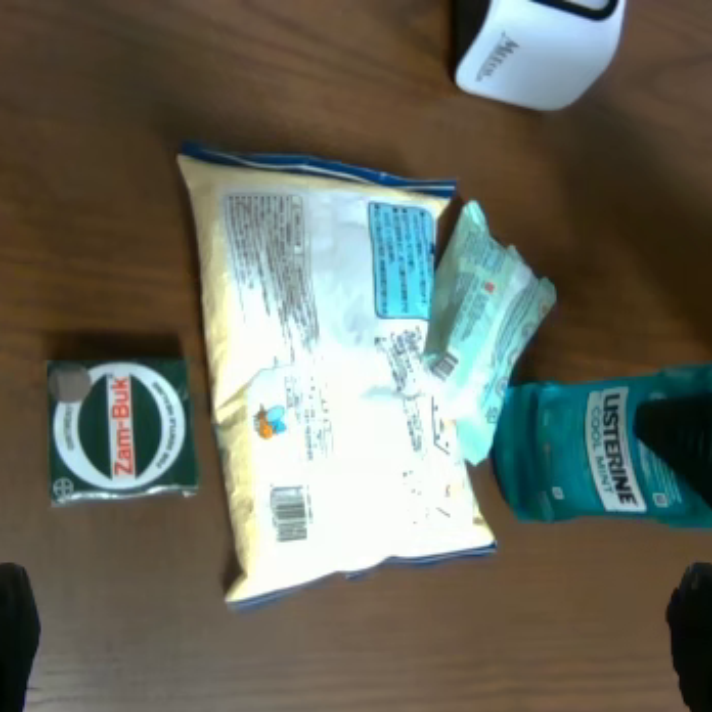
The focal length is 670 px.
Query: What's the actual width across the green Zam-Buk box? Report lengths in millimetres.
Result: approx. 60 millimeters
